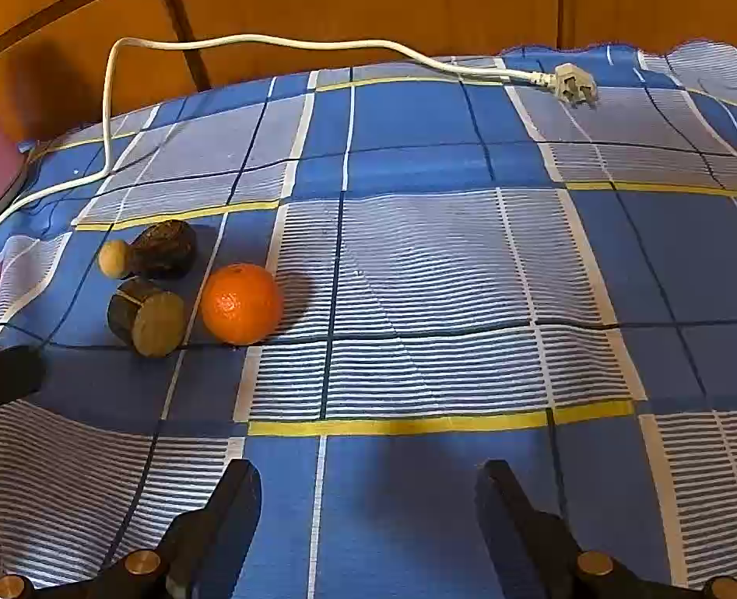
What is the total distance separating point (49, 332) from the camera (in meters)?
0.25

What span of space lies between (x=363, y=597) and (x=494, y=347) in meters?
0.12

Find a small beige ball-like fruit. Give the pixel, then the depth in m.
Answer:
(113,258), 0.263 m

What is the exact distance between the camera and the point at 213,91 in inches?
17.40

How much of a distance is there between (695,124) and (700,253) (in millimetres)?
174

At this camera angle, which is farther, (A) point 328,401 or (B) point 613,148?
(B) point 613,148

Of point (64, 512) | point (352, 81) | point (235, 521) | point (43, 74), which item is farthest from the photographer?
point (43, 74)

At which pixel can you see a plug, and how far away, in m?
(572, 82), 0.338 m

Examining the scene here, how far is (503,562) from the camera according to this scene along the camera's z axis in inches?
3.39

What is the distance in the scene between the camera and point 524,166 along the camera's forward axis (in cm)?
29.5

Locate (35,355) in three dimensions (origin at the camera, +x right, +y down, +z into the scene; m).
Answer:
(-0.128, 0.018, 0.150)

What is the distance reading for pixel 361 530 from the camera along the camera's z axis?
161 millimetres

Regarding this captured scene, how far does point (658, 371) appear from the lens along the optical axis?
0.612 ft

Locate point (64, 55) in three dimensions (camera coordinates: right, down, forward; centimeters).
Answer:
(-34.7, -29.1, 42.0)

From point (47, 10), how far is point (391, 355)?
21.19 inches

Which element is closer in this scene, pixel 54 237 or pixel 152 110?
pixel 54 237

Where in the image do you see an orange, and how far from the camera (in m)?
(243, 303), 0.211 m

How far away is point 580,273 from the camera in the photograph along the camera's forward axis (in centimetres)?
23.1

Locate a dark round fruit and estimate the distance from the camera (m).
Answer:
(162, 249), 0.259 m

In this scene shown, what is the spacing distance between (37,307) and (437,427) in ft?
0.86

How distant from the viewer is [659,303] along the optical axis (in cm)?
21.2
